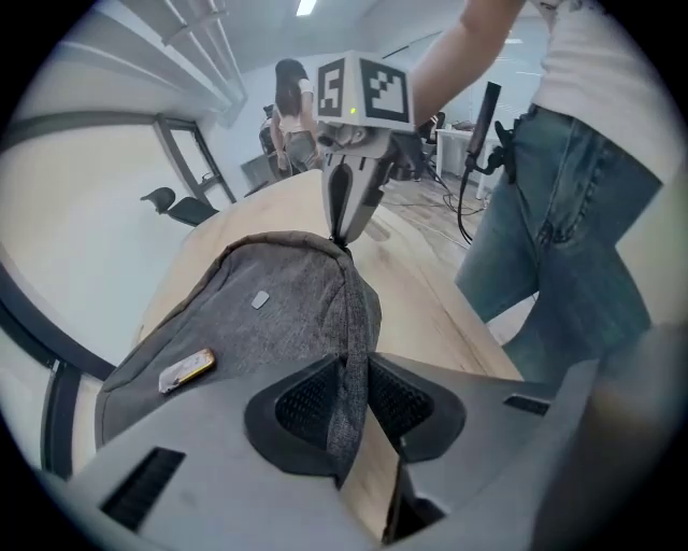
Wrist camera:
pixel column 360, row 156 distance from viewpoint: 5.5 inches
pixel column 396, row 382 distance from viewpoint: 2.9 inches
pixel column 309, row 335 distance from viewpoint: 5.5 inches
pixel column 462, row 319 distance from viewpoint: 6.0 inches
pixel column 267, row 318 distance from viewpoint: 6.1 inches
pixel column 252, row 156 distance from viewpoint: 84.3 inches
